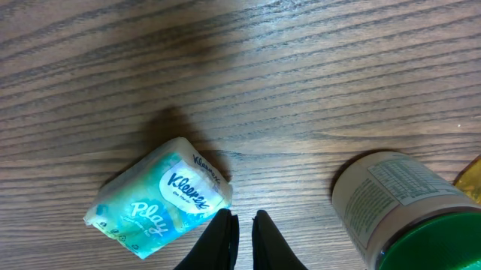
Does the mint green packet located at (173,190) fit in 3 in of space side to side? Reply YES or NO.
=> YES
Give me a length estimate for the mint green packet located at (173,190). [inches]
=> around 3 in
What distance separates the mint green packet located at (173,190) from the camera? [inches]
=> around 5 in
